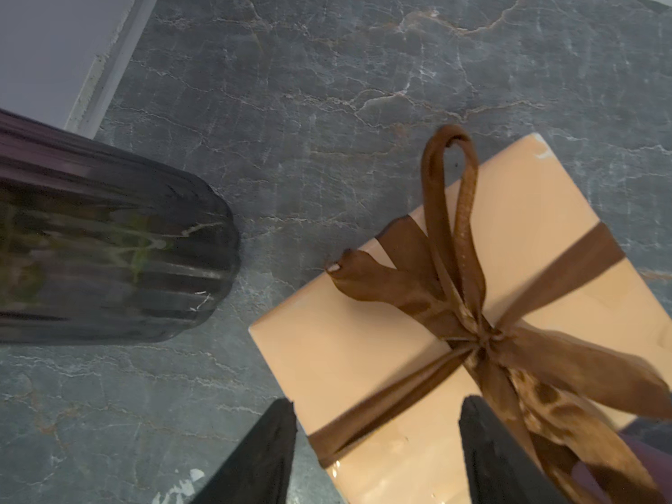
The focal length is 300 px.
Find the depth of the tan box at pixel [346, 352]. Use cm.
14.3 cm
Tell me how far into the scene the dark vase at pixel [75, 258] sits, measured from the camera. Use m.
0.129 m
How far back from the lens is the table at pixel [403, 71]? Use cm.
22.2 cm
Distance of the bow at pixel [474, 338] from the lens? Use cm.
12.9 cm
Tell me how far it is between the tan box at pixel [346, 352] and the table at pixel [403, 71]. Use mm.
194 mm
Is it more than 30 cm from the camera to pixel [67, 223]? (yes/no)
no
